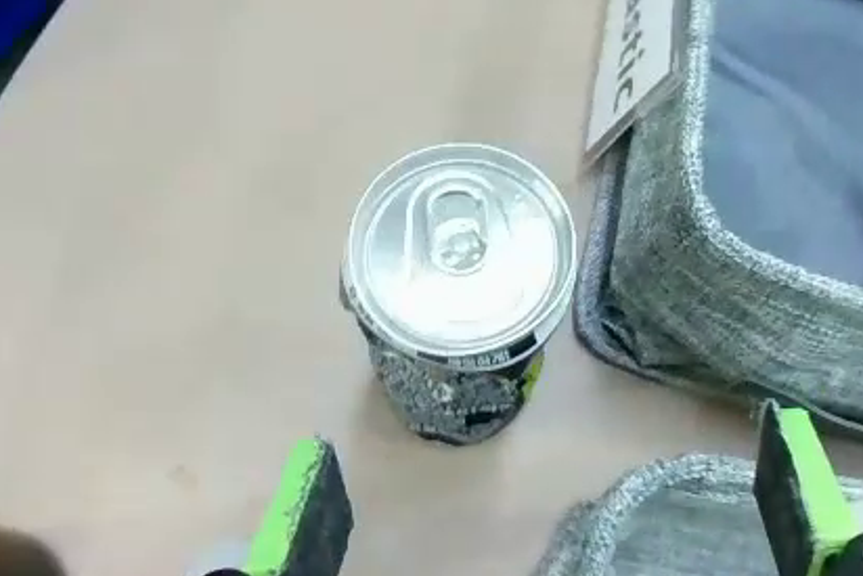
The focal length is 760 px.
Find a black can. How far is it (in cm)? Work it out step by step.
Pixel: (457, 283)
Edges: (345, 244), (554, 331)
Size in pixels = √((554 - 345)² + (331 - 244)²) = 226 px
Physical size ≈ 5.3 cm
Depth = focal length × physical size / size in pixels = 760 × 5.3 / 226 = 17.8 cm
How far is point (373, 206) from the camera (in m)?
0.18
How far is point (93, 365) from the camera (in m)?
0.30
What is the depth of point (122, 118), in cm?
35.7
